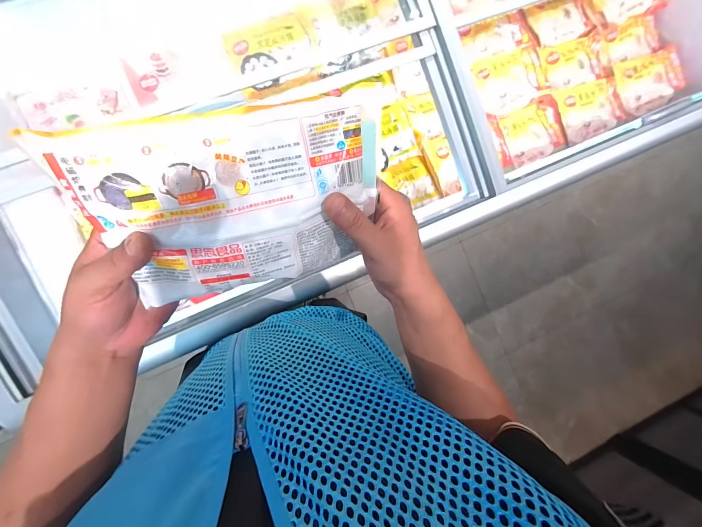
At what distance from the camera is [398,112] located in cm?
92.2

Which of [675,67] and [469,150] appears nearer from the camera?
[469,150]

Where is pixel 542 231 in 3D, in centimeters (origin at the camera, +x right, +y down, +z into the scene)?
(103.1, -17.4, 168.0)

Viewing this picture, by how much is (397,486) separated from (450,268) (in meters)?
1.36

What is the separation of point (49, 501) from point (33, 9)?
0.90m

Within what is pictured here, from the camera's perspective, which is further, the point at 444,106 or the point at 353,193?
the point at 444,106

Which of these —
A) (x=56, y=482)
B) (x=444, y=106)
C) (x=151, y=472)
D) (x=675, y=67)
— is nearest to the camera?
(x=151, y=472)

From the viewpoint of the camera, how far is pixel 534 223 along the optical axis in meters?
1.66

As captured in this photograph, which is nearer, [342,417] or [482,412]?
[342,417]

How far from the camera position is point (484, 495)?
19.2 centimetres

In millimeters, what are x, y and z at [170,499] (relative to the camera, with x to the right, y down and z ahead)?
(-116, 152, 201)

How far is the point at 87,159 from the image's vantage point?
192 mm

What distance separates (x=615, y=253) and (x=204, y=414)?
77.96 inches

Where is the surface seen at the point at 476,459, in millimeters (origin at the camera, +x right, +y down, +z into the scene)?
(84, 131, 209)

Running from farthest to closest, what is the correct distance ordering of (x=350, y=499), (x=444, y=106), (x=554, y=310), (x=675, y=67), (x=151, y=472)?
1. (x=554, y=310)
2. (x=675, y=67)
3. (x=444, y=106)
4. (x=151, y=472)
5. (x=350, y=499)

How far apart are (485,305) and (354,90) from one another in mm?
1459

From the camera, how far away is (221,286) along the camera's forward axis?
0.886ft

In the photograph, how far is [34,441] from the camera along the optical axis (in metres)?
0.26

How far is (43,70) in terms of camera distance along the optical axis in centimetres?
73.4

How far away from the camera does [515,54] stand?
0.93 m

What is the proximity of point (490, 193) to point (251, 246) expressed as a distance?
57.6cm

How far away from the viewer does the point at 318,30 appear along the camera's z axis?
85.2cm

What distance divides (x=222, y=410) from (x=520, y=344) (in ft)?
5.26
